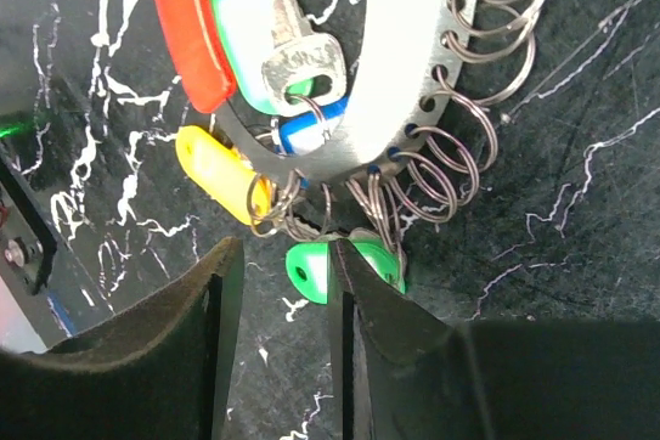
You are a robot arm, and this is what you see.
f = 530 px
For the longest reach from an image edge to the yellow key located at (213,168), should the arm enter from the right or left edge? right
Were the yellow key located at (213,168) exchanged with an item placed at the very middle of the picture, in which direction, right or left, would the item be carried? left
